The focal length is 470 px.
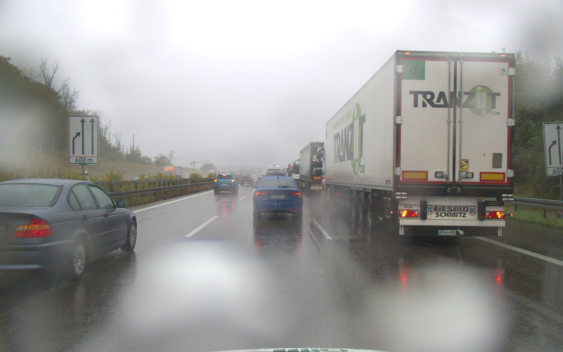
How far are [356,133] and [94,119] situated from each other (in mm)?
14076

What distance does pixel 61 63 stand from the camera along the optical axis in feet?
64.5

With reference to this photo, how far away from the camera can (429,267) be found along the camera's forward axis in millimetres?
7805

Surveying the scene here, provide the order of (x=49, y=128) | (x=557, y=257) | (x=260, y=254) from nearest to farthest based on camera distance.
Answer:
(x=557, y=257), (x=260, y=254), (x=49, y=128)

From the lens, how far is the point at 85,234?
594 centimetres

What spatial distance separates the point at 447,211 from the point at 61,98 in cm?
1657

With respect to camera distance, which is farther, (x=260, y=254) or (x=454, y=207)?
(x=260, y=254)

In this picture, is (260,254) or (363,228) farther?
(260,254)

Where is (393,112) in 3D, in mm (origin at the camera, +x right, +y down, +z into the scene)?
(2300, -1241, 10140)

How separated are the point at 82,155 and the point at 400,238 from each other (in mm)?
15265

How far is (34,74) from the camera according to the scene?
19288 mm

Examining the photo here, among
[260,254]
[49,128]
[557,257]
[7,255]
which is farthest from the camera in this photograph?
[49,128]

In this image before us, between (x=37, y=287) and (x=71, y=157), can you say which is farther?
(x=71, y=157)

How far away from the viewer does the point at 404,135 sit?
10.0 meters

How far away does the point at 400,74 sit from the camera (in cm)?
1001

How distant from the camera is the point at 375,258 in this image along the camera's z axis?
10058mm

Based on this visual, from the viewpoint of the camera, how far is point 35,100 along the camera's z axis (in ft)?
63.8

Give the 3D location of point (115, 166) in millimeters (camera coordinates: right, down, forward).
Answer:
(-7481, -281, 20748)

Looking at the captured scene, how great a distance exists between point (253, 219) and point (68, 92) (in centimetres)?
1027

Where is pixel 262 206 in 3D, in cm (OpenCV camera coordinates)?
(-77, 105, 1575)

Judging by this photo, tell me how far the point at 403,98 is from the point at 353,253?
10.9 feet

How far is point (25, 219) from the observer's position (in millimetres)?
5656

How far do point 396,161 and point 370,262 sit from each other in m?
2.14
